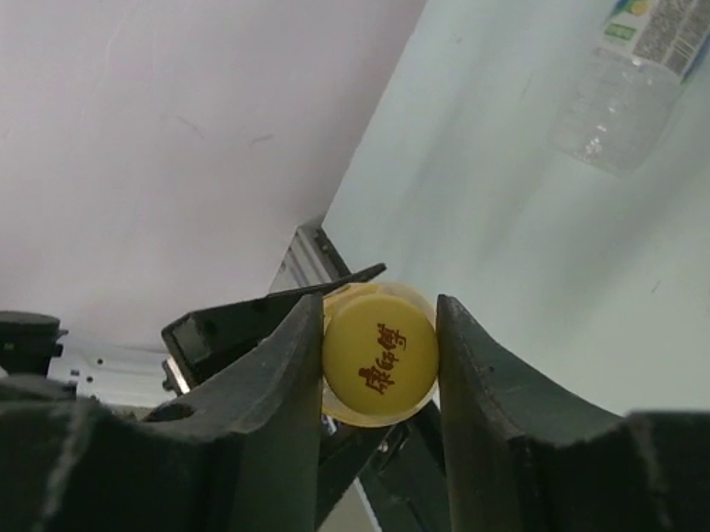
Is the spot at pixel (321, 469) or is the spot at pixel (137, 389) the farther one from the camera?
The spot at pixel (137, 389).
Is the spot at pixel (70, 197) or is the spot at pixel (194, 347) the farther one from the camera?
The spot at pixel (70, 197).
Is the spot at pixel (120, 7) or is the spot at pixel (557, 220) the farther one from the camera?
The spot at pixel (120, 7).
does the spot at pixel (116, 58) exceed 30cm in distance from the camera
Yes.
